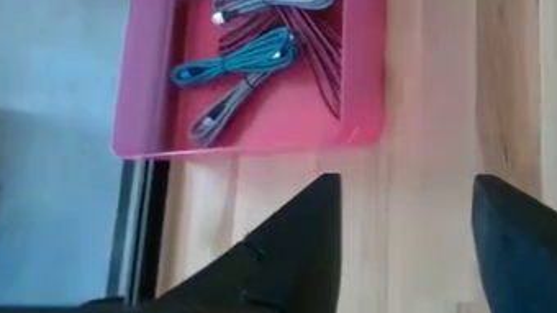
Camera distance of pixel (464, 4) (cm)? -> Approximately 36.8 cm
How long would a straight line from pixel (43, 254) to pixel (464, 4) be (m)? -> Approximately 2.270 m
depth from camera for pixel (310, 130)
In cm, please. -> Approximately 44.3 cm
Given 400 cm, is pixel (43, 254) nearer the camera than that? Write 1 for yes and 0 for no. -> 1
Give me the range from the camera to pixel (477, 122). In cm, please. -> Approximately 35.0 cm
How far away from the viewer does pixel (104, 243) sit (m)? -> Approximately 2.066 m
